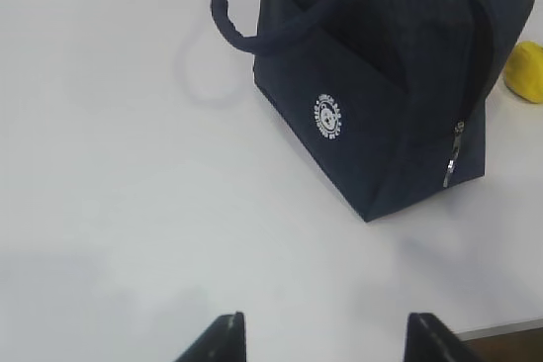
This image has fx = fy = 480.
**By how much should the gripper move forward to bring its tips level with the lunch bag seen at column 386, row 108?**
roughly 0.177 meters

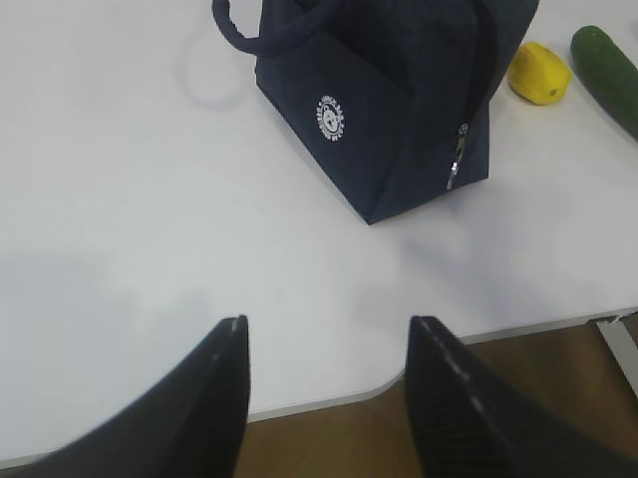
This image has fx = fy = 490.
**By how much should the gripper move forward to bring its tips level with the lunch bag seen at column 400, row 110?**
roughly 0.170 meters

